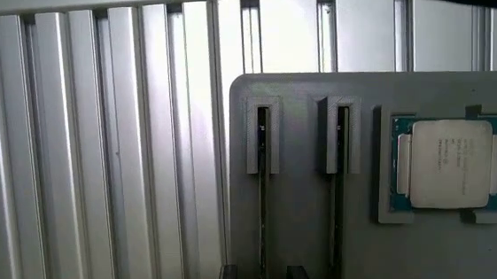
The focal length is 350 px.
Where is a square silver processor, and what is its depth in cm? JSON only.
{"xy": [452, 151], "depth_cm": 16.4}
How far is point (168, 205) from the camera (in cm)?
19.6
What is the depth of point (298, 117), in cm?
17.8
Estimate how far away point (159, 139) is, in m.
0.193
